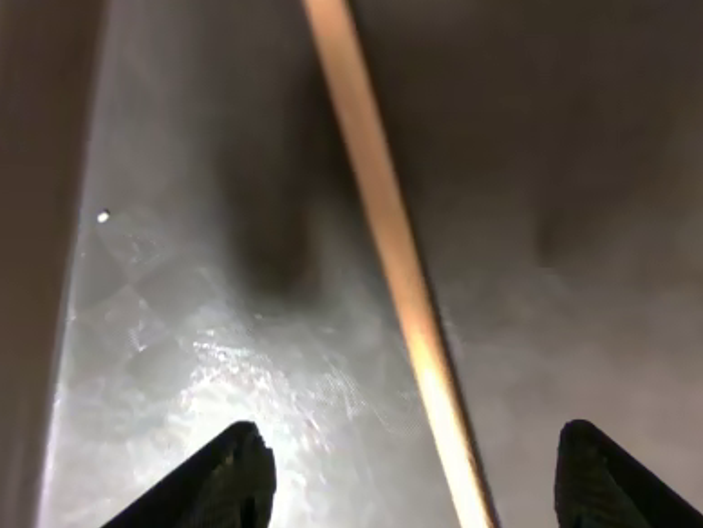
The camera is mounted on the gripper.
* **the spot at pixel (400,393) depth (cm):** 12.5
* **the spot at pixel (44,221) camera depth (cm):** 11.3
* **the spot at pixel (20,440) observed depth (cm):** 12.5
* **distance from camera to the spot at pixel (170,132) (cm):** 10.9
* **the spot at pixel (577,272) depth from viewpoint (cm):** 11.9
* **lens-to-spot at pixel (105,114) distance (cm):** 10.8
